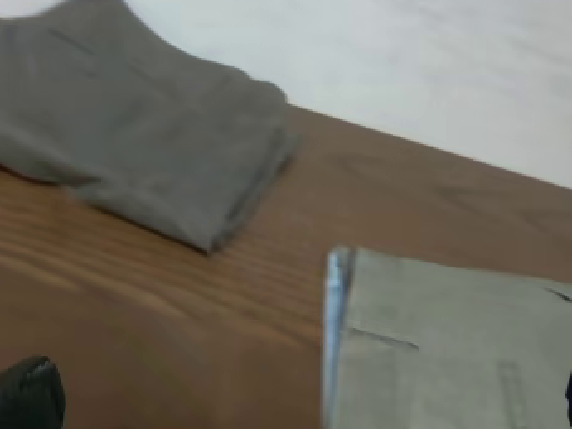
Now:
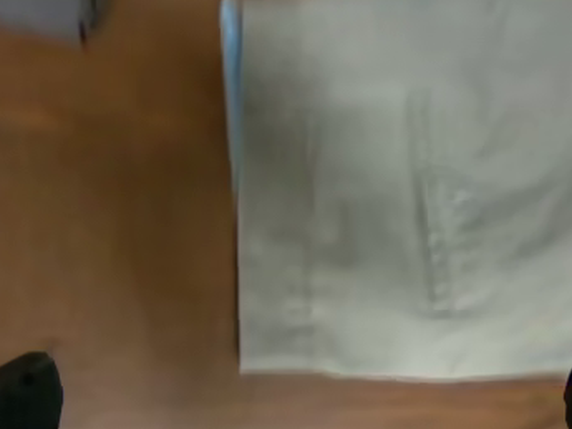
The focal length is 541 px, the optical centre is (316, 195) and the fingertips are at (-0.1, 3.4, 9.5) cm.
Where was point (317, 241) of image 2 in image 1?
out of view
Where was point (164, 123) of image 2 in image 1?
[262, 333]
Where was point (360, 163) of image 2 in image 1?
[458, 410]
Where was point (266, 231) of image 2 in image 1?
out of view
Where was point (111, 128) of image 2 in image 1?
[217, 322]
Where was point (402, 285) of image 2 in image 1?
out of view
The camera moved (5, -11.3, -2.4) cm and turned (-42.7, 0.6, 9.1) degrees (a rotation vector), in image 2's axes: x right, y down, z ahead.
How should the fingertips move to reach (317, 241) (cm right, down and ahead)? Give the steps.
Same point in image 1: out of view, so can't triangulate
Depth ≈ 31.5 cm
Right of the camera = (x - centre x) * depth / focal length = (317 - 316) * 31.5 / 541 = 0.1 cm
Down from the camera = (y - centre y) * depth / focal length = (241 - 195) * 31.5 / 541 = 2.7 cm
From the fingertips = (right, down, depth) - fingertips = (0.1, 2.7, 31.5) - (-0.1, 3.4, 9.5) = (0.2, -0.7, 22.0) cm
Between the fingers? no
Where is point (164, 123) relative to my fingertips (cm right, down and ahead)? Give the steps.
Same point in image 1: (262, 333)
Lens distortion: small
With the camera's turn undone = (262, 333) rotated by (42.7, -0.6, -9.1) degrees = (240, -87)
Disparity in y = -87 - 123 = -210 px
Pixels from centre = -87 - 195 = -282 px
Depth = (focal length * move down - pixels from centre * move ahead) / disparity = (541 * (-11.3) - (-282) * (-2.4)) / (-210) = (-6113.3 - 676.8) / (-210) = -6790.1 / (-210) = 32.3 cm
Right of the camera = (x - centre x) * depth / focal length = (164 - 316) * 32.3 / 541 = -9.1 cm
Down from the camera = (y - centre y) * depth / focal length = (123 - 195) * 32.3 / 541 = -4.3 cm
From the fingertips = (right, down, depth) - fingertips = (-9.1, -4.3, 32.3) - (-0.1, 3.4, 9.5) = (-9.0, -7.7, 22.8) cm
Between the fingers? no
